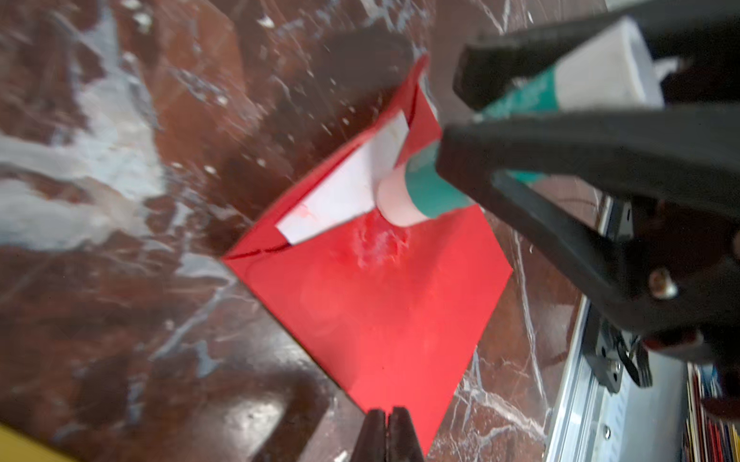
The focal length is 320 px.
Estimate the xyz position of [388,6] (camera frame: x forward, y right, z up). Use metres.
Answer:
(0.143, 0.009, 0.091)

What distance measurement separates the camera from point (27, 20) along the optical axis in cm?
7.5

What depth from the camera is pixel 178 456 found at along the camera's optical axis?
0.083m

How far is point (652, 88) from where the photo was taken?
6.3 centimetres

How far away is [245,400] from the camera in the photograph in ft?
0.306

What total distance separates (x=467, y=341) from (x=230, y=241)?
0.389ft

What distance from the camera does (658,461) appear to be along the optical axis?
34.0cm

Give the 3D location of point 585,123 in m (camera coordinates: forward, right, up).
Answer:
(0.061, 0.043, 0.020)

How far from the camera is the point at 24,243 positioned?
0.071 meters

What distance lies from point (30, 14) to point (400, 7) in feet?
0.405

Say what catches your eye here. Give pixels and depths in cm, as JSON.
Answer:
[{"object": "glue stick", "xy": [428, 191], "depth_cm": 10.4}, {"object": "red envelope", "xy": [378, 306], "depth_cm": 12.2}]

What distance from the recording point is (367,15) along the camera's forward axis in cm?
13.4

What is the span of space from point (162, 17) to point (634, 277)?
143 mm

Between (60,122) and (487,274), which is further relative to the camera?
(487,274)

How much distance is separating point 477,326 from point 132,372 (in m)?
0.141

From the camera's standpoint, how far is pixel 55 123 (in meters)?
0.076
